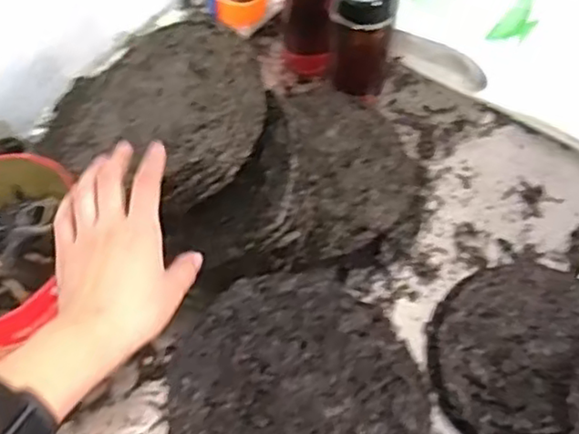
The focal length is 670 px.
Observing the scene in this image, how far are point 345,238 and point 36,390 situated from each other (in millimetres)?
407

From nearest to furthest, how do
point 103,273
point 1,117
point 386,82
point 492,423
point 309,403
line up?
point 103,273 < point 309,403 < point 492,423 < point 1,117 < point 386,82

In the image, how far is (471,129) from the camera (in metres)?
0.851

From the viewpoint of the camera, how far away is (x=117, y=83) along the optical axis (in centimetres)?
65.8

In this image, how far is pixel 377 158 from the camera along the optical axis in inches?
28.97

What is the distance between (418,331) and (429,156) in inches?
8.89

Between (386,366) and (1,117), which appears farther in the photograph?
(1,117)

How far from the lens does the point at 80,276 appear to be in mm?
432

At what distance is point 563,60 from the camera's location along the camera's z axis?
1.148 metres

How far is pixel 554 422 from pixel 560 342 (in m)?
0.081

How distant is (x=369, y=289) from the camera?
0.739m

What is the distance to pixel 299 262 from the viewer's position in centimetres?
71.0

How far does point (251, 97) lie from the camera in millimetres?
579

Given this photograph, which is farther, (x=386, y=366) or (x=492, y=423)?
(x=492, y=423)

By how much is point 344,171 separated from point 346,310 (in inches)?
8.40

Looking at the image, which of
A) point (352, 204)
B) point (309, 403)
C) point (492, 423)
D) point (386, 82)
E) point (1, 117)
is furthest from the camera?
point (386, 82)

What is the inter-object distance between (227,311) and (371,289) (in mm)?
222

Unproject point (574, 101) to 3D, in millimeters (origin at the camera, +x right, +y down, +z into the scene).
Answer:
(488, -198, 1169)

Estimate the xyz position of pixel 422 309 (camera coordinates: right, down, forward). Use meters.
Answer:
(0.140, 0.097, 0.728)

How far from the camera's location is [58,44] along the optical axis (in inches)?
32.07

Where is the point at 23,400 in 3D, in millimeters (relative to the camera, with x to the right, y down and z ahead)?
(-136, 93, 342)

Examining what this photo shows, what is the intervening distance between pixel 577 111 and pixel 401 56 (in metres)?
0.448

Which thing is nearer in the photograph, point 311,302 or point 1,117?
point 311,302
